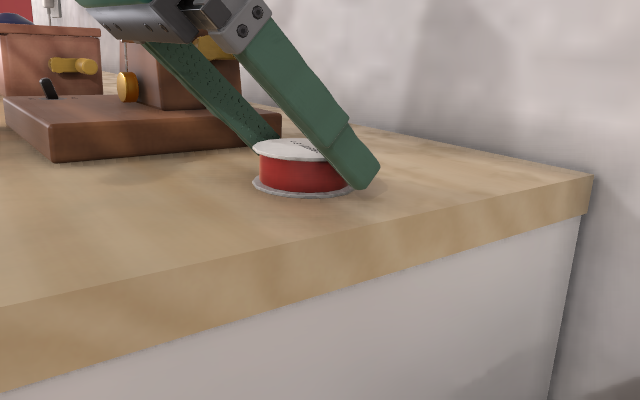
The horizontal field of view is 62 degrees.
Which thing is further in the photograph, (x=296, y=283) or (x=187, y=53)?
(x=187, y=53)

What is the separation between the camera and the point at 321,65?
1.953ft

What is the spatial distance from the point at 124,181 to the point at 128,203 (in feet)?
0.144

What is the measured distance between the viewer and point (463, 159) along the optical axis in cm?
40.2

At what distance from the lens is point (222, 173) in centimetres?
32.7

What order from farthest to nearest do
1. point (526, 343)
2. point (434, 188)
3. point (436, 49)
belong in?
point (436, 49), point (526, 343), point (434, 188)

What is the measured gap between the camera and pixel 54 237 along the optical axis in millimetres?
212

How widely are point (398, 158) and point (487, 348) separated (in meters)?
0.145

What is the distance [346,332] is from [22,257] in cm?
14.2

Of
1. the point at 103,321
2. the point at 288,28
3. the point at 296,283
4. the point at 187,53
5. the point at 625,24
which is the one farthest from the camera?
the point at 288,28

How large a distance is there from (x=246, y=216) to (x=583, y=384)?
30.7cm

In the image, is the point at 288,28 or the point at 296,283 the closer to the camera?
the point at 296,283

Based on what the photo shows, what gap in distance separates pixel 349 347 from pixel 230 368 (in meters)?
0.066

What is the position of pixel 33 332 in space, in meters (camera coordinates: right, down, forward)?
(-0.088, 0.041, 0.165)

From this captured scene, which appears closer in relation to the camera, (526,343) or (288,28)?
(526,343)

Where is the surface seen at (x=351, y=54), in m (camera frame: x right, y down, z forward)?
(0.033, -0.151, 0.554)

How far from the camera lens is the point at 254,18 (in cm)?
20.1

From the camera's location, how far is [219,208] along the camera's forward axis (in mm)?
259

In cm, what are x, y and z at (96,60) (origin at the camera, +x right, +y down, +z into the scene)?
(-27.8, -17.3, 66.5)

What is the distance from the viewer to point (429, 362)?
0.306 m

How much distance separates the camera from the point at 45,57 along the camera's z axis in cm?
63.0

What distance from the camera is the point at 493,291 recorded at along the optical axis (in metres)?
0.330

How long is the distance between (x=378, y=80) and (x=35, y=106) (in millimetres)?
303
